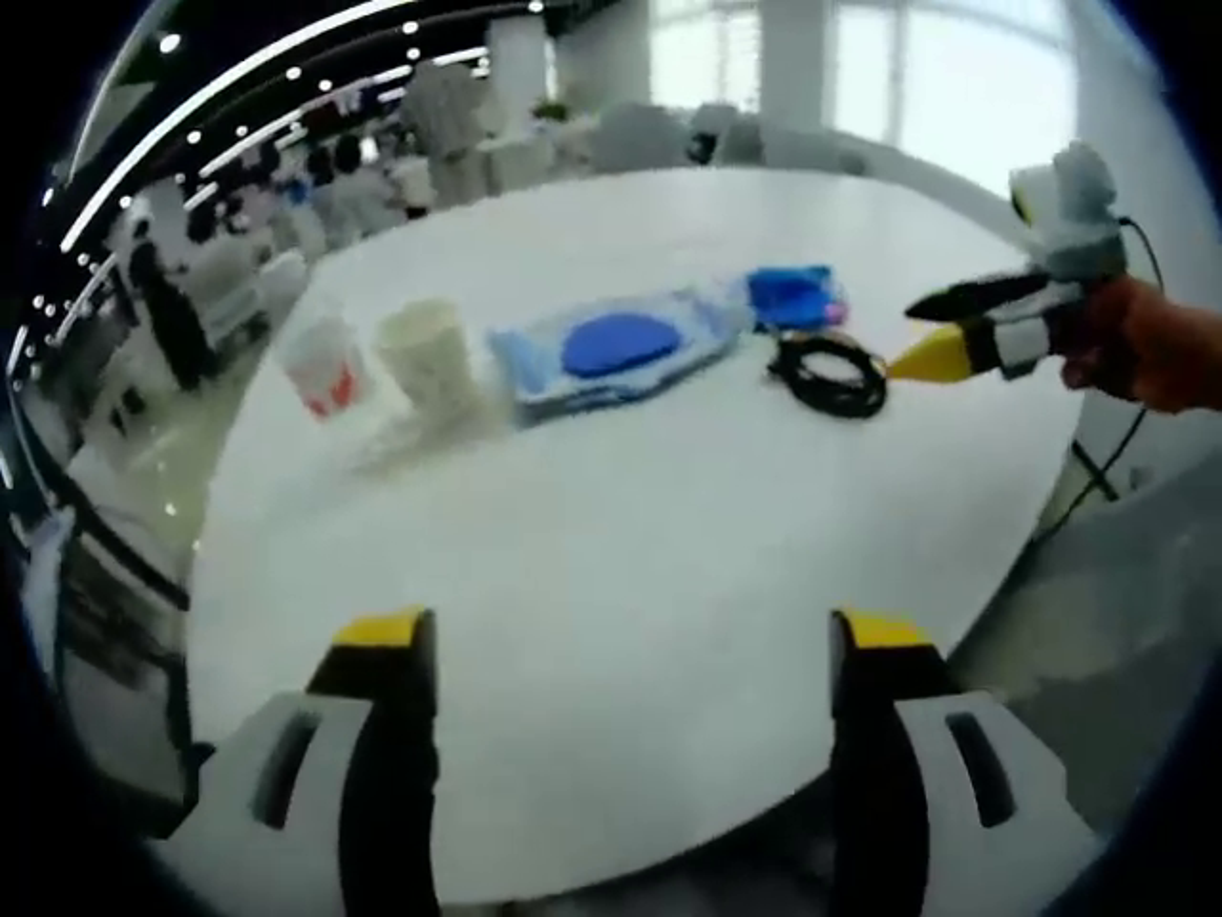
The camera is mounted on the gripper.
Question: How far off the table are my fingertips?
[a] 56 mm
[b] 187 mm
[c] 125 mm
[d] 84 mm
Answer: d

